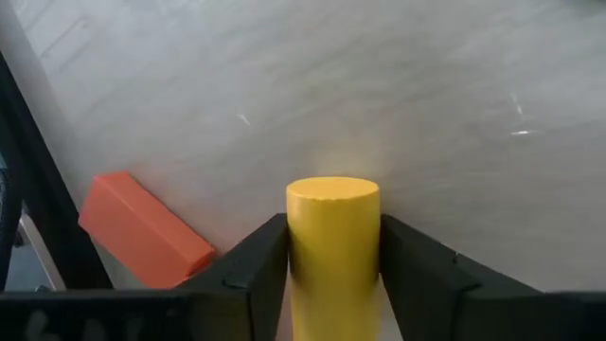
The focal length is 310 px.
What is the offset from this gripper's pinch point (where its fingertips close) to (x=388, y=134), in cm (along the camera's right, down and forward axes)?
(2.0, -3.3, 0.0)

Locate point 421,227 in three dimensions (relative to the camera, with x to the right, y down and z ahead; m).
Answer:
(0.043, 0.020, 0.113)

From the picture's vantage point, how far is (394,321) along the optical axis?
0.395ft

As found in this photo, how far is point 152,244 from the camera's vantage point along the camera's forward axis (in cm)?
13.1

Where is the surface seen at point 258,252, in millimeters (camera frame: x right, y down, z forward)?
(-11, 19, 74)

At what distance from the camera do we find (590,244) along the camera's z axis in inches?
3.92

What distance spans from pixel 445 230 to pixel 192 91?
0.11 meters

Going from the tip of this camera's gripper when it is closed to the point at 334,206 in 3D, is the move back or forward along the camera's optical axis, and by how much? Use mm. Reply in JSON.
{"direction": "back", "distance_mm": 24}

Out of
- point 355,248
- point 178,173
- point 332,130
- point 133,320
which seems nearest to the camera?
point 133,320

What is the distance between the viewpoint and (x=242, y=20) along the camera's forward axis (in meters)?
0.12

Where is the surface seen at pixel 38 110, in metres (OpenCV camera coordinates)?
(-0.134, -0.032, 0.152)

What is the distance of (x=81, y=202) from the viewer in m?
0.16

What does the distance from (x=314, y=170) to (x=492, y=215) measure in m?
0.07

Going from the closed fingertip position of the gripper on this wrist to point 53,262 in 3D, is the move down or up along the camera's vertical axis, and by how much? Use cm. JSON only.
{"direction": "down", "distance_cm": 2.6}

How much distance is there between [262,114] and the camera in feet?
0.40

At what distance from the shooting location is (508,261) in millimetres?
107

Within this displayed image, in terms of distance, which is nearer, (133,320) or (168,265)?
(133,320)

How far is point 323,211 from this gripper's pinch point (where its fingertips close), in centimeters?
2.5

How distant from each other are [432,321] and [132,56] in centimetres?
14.8

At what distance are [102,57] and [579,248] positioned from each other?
200 mm

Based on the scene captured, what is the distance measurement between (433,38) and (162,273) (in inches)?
5.40

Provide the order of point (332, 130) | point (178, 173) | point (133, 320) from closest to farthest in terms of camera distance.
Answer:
1. point (133, 320)
2. point (332, 130)
3. point (178, 173)

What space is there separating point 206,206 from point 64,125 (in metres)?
0.09

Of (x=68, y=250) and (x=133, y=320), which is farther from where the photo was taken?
(x=68, y=250)

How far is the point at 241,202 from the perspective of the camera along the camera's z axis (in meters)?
0.13

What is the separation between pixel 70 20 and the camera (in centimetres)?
13.6

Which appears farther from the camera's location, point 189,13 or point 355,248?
point 189,13
